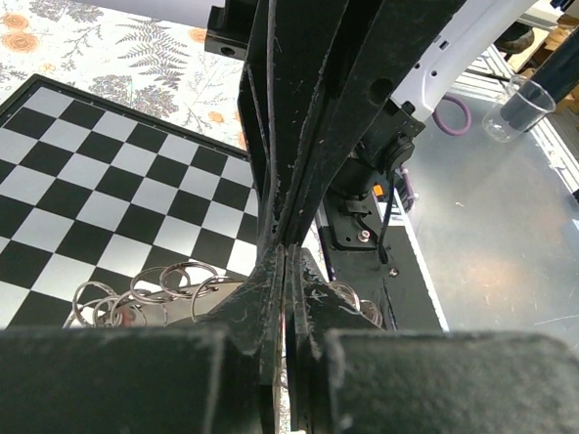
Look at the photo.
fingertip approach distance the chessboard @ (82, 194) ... 0.177m
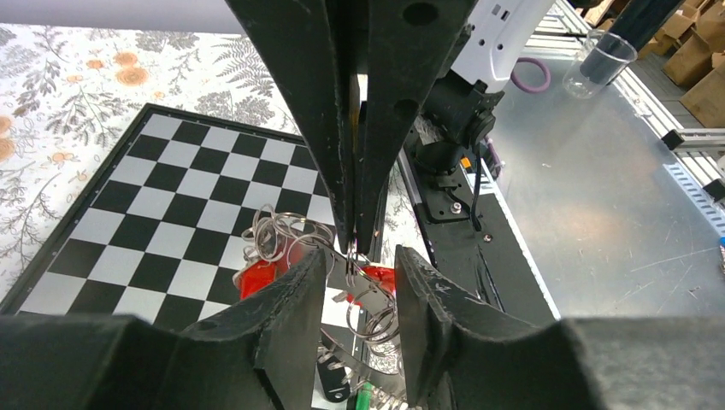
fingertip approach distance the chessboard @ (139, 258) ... 0.106m
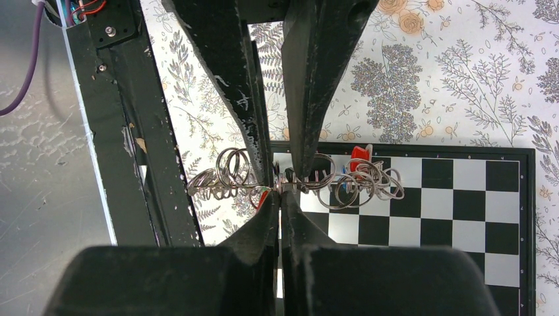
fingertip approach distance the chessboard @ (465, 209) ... 0.086m
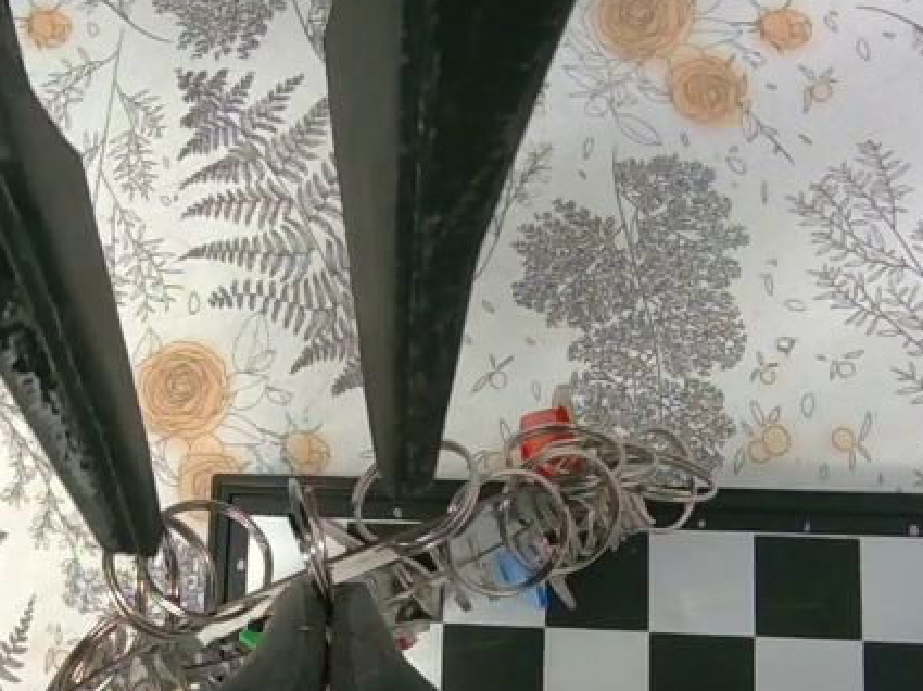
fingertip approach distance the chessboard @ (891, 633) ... 0.084m
